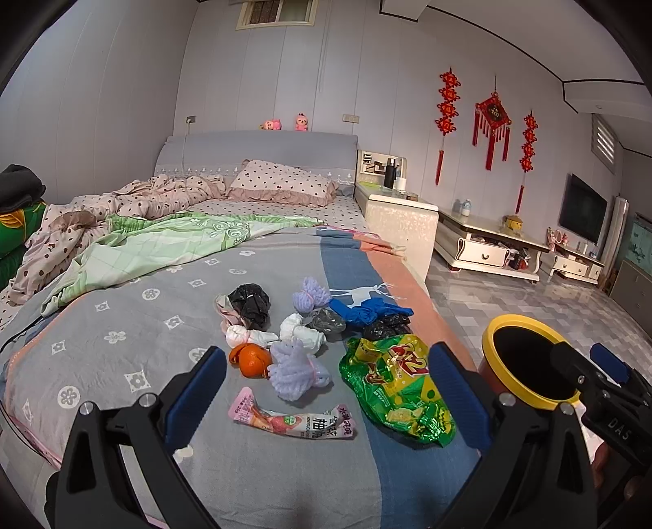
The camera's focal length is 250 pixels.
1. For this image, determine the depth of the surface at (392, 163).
1924 mm.
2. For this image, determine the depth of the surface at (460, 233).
2032 mm.
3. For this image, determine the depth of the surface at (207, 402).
83 mm.
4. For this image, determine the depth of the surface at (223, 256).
690 mm.
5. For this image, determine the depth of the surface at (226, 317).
362 mm.
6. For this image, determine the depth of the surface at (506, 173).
2220 mm.
